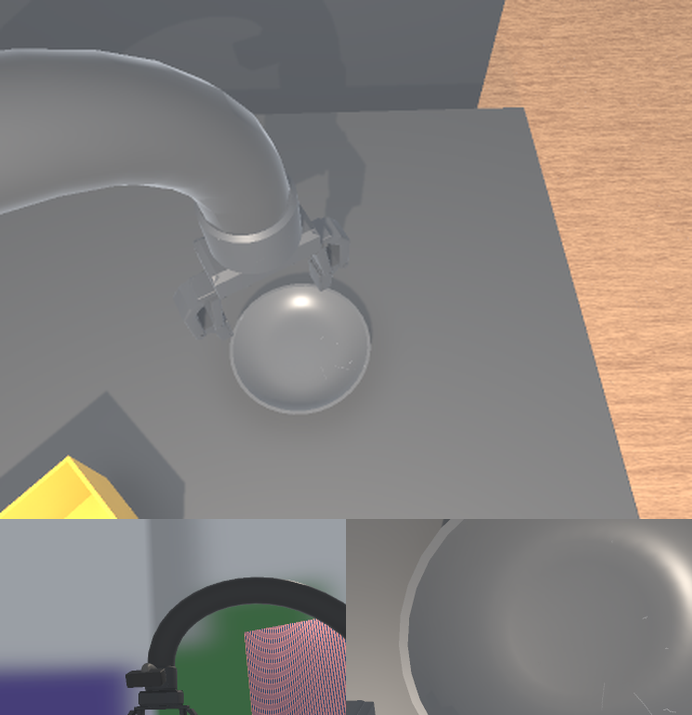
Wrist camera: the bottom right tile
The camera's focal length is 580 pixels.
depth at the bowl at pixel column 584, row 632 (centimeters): 21.5
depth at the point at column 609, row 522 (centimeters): 19.8
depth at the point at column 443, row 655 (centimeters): 21.1
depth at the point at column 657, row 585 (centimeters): 20.8
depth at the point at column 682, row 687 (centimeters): 21.8
